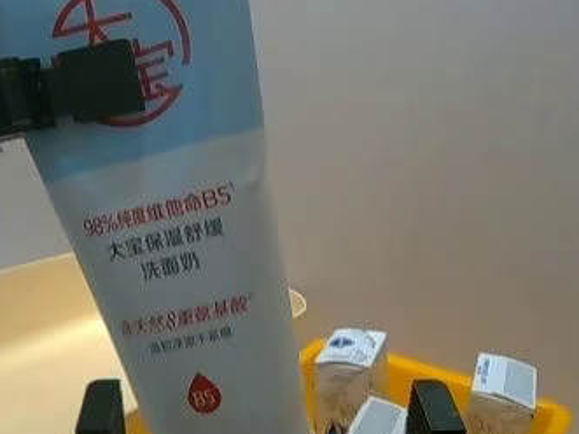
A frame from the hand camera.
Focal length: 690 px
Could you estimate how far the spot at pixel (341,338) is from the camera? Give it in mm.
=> 438
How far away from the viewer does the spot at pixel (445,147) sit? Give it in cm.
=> 53
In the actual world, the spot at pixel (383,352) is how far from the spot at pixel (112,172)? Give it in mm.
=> 301
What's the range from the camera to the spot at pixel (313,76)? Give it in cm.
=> 58
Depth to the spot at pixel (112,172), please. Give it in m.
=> 0.18
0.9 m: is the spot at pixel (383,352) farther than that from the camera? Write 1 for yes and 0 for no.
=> 0
